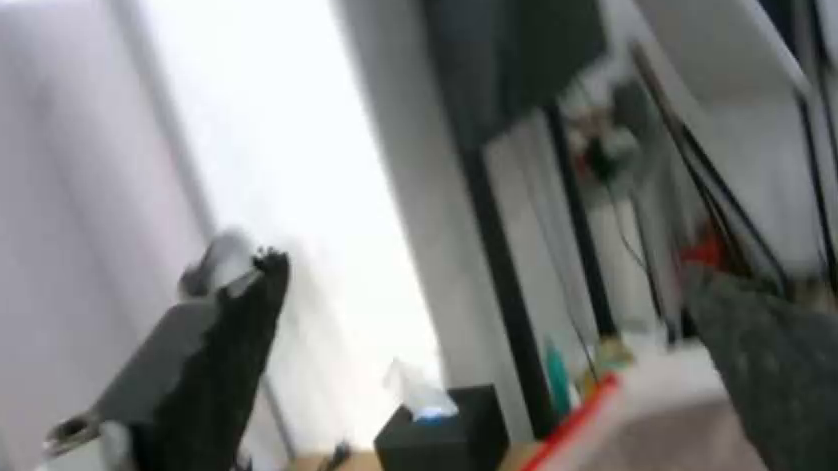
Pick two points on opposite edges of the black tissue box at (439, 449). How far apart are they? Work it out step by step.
Real span ≈ 23.0 cm
Edge pixels: (381, 465), (506, 432)
Span in the image = √((506 - 381)² + (465 - 432)²) = 129 px
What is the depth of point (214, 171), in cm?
112.9
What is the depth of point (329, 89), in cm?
88.7
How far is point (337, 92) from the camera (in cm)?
87.8
